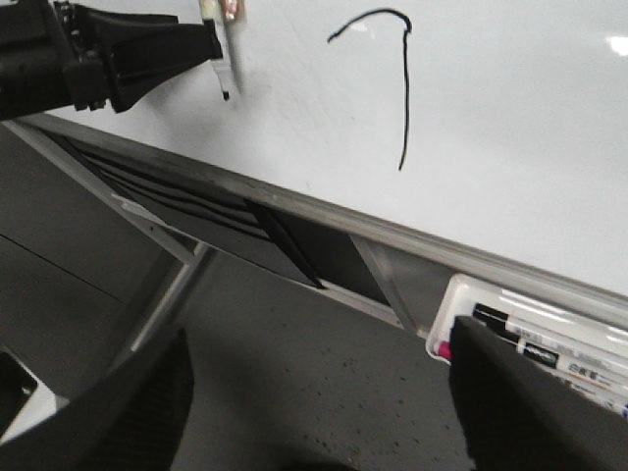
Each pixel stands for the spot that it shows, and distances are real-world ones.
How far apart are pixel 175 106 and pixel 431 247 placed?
0.269m

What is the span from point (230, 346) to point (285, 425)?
27.5 centimetres

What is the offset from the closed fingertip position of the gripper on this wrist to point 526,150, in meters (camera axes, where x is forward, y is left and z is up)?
(0.163, -0.120, 0.075)

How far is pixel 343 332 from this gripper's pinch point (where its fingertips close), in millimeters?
1163

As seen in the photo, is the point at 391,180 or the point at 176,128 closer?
the point at 391,180

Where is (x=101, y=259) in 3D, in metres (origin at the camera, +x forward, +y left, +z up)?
(1.288, 0.576, -0.091)

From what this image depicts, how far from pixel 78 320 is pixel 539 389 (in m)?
1.416

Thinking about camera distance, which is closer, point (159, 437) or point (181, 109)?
point (159, 437)

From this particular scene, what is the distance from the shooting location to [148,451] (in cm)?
9.1

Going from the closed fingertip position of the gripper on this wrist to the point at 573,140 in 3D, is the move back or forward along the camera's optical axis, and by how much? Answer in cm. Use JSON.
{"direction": "forward", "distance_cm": 14.7}

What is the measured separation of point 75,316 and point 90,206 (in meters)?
0.312

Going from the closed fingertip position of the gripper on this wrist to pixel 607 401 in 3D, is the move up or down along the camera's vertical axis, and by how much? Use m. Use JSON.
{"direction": "down", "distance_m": 0.111}

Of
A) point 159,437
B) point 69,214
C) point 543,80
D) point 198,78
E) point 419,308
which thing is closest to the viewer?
point 159,437

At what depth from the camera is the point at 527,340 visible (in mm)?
429

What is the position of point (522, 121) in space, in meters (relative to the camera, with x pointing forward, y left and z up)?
(0.276, -0.117, 0.059)

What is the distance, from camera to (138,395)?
87mm

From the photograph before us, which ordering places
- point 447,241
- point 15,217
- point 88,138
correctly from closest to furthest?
point 447,241, point 88,138, point 15,217

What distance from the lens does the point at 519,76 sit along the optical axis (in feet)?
0.883

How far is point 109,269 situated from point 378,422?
809 mm

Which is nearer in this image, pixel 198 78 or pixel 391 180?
pixel 391 180

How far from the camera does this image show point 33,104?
11.35 inches

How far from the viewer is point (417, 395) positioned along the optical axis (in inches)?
43.86

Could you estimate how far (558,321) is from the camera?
0.426 metres

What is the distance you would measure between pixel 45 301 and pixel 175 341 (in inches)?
50.75

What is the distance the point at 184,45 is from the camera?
32.6 cm

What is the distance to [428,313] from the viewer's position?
2.136ft

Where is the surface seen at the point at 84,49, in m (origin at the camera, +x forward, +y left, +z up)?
(0.284, 0.137, 0.103)
